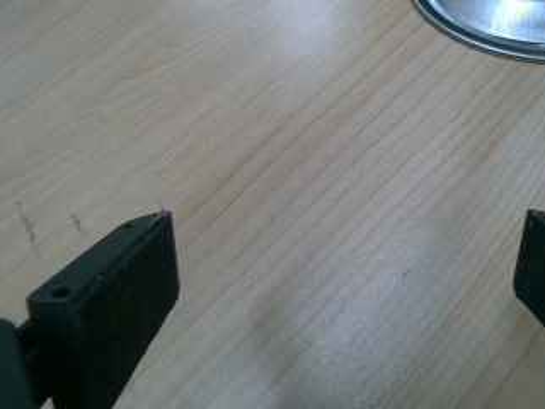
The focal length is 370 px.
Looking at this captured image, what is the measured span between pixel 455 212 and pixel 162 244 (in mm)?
102

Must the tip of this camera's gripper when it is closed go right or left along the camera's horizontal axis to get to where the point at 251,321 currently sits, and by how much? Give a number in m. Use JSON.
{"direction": "left", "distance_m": 0.027}

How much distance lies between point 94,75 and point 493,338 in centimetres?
24.5

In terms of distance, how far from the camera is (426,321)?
4.67 inches

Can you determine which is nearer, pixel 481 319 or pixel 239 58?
pixel 481 319

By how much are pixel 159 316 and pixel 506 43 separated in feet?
0.574

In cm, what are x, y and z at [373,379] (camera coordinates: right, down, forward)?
(3.3, 5.6, 11.6)

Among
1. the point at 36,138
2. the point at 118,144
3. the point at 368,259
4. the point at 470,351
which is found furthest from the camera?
the point at 36,138

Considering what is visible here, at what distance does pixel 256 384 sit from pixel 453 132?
12.3 cm

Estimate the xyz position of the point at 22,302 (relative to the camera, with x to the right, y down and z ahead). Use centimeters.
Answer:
(-10.9, 4.3, 17.1)

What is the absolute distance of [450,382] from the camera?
0.109m

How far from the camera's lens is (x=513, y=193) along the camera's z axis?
5.02 inches

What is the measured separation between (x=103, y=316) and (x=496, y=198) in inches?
5.09

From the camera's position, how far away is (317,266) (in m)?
0.138

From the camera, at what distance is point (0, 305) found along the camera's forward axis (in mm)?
174

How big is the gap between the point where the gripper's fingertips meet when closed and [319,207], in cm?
3.7

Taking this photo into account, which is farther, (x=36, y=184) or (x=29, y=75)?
(x=29, y=75)

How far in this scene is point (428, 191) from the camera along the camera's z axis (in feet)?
0.452

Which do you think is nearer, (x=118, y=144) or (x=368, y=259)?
(x=368, y=259)

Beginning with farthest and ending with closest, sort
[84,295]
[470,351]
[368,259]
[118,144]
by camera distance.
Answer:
[118,144], [368,259], [470,351], [84,295]

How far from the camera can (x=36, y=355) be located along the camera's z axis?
0.203ft

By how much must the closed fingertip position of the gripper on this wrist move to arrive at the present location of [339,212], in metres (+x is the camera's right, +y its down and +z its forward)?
(0.007, -0.005, 0.033)

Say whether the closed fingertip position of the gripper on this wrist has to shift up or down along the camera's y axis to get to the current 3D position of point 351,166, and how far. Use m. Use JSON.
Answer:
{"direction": "up", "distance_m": 0.024}

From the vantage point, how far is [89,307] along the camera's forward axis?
0.212 ft

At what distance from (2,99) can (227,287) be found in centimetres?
20.7

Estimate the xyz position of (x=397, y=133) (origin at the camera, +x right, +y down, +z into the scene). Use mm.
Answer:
(53, -30, 153)

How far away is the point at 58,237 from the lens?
18.2 centimetres
